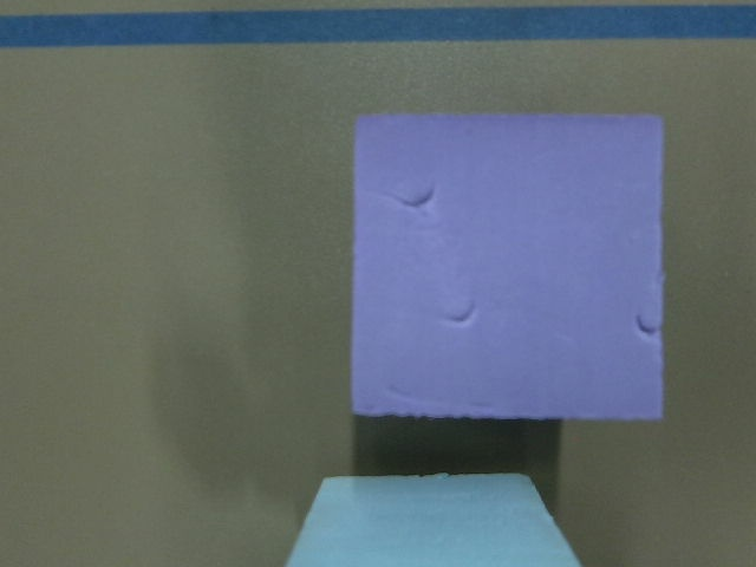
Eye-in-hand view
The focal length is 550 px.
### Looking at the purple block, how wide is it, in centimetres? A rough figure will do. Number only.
6

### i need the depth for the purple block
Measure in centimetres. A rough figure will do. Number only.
11

